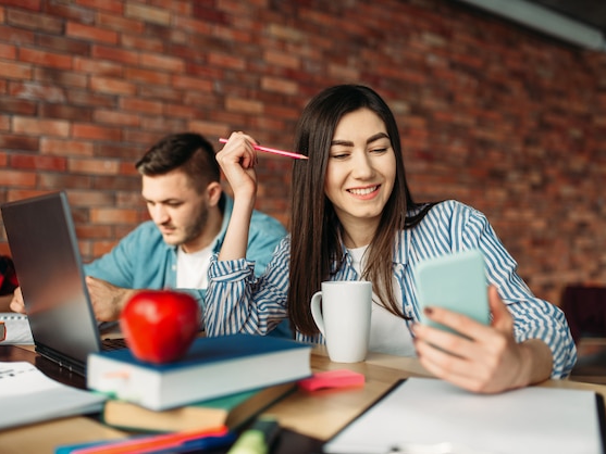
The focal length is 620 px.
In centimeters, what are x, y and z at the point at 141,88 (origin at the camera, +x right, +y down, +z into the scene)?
(-73, -63, 280)

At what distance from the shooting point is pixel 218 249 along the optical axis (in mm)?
2151

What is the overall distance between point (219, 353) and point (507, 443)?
0.32m

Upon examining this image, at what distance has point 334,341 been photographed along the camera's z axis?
3.40 feet

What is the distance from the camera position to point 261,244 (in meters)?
2.00

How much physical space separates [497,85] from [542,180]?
0.92 m

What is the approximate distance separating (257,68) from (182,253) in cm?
132

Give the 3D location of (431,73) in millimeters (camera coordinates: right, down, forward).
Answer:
(857, -1028, 4145)

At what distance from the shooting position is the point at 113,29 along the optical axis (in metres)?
2.70

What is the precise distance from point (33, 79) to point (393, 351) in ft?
6.41

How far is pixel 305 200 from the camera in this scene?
4.70 feet

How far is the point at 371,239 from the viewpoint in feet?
4.82

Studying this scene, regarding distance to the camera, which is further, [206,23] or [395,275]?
[206,23]

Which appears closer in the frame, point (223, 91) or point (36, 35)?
point (36, 35)

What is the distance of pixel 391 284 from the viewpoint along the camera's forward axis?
1335mm

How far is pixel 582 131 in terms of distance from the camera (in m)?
5.33

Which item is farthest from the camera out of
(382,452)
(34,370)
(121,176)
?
(121,176)

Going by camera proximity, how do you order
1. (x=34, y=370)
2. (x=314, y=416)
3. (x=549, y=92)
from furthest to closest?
(x=549, y=92) > (x=34, y=370) > (x=314, y=416)

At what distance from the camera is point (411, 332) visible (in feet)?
4.20

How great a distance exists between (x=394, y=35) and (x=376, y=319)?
119 inches

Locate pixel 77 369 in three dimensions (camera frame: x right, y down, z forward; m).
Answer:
(-0.33, 0.21, 0.92)

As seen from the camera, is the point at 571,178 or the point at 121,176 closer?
the point at 121,176

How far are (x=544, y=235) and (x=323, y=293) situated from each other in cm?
439
